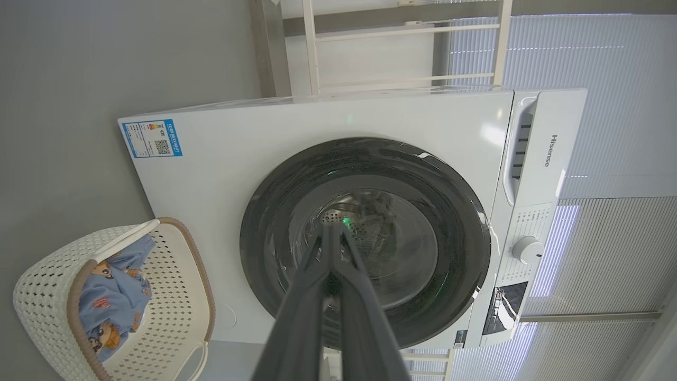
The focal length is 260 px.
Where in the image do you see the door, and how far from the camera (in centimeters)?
(455, 232), 45.3 centimeters

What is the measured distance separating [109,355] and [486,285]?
24.91 inches

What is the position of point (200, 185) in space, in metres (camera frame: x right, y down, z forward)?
(-0.253, 0.003, 0.488)

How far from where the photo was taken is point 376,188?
0.451 m

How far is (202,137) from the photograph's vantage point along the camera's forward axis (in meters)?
0.448

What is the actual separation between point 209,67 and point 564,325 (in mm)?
2182

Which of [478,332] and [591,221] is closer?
[478,332]

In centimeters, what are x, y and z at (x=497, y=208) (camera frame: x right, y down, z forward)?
(27.1, 4.2, 44.6)

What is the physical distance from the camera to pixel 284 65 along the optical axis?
914 mm

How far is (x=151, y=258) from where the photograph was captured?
0.490 metres

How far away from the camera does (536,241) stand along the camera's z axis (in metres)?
0.465

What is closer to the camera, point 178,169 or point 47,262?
point 47,262

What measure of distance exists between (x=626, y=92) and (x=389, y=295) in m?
1.301

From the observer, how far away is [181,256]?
1.640 ft

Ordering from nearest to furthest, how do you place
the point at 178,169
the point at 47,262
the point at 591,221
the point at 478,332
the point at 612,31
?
the point at 47,262 < the point at 178,169 < the point at 478,332 < the point at 612,31 < the point at 591,221

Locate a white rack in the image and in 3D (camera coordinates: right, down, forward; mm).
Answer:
[409, 33], at (245, -510, 891)

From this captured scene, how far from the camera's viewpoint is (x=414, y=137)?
0.408 metres

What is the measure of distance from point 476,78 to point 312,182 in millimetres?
825

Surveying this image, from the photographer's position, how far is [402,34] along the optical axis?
35.26 inches
